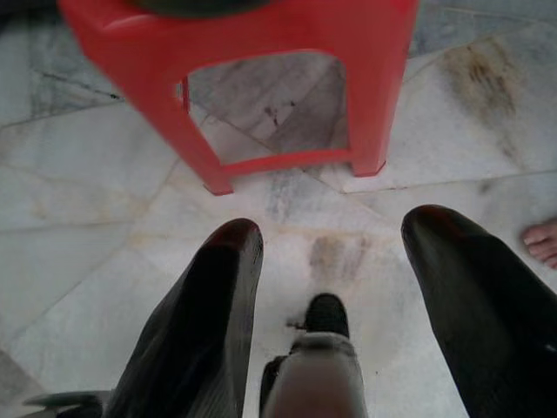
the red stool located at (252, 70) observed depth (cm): 71
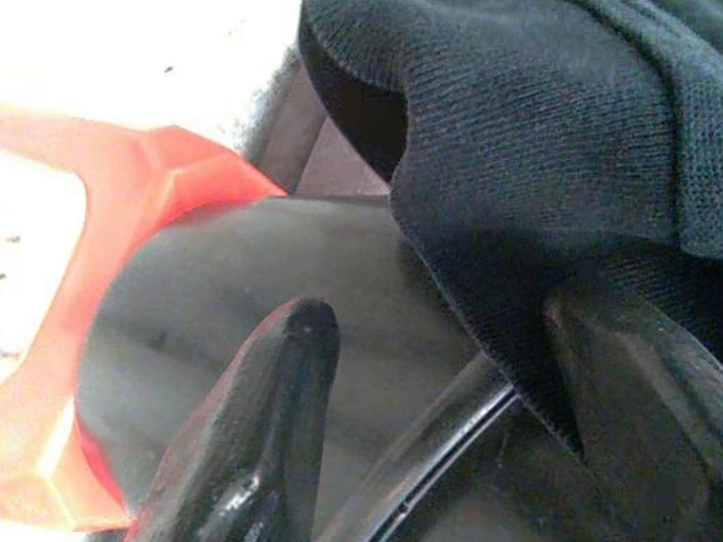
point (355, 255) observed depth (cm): 17
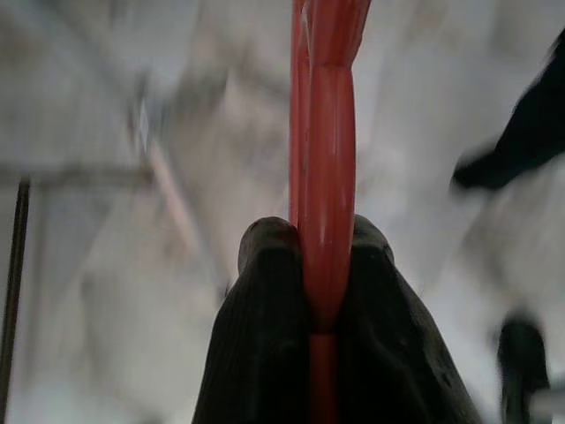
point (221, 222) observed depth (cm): 68
